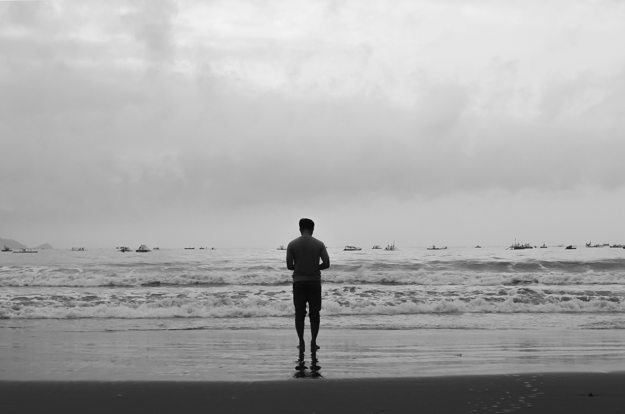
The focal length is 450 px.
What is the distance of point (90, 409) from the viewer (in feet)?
14.4

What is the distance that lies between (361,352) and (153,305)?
885 cm

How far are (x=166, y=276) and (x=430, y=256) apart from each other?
918 inches

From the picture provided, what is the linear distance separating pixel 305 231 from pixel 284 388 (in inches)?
105

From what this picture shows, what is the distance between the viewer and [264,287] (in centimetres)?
1967

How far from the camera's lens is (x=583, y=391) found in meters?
4.96

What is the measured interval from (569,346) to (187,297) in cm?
1131

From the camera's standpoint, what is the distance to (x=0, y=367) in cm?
620

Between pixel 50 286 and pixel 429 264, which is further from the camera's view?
pixel 429 264

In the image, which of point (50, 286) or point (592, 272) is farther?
point (592, 272)

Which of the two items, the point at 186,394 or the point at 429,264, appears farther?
the point at 429,264

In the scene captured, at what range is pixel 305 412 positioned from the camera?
4.22 m

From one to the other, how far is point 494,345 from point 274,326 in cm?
493

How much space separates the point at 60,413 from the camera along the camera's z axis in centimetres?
429

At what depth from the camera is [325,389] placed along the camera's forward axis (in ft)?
16.2

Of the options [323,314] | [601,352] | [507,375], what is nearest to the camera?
[507,375]

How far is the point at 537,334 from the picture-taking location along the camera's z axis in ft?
30.6

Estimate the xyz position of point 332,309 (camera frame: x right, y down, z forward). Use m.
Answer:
(0.60, 3.06, 13.31)

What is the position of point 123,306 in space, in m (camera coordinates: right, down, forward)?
(-5.69, 3.00, 13.51)

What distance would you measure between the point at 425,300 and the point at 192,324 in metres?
7.65

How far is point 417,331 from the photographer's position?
9.85m

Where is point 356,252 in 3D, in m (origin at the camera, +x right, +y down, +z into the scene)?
(6.50, 6.63, 65.56)

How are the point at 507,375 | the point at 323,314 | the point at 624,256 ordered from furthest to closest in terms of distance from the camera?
the point at 624,256, the point at 323,314, the point at 507,375
